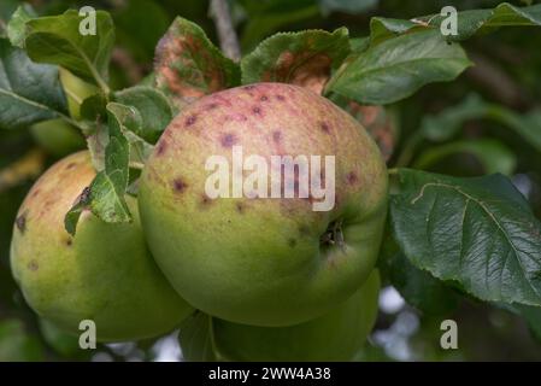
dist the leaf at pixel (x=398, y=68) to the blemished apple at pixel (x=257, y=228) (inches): 4.8
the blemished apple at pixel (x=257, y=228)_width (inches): 3.1
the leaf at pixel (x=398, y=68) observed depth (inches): 20.8
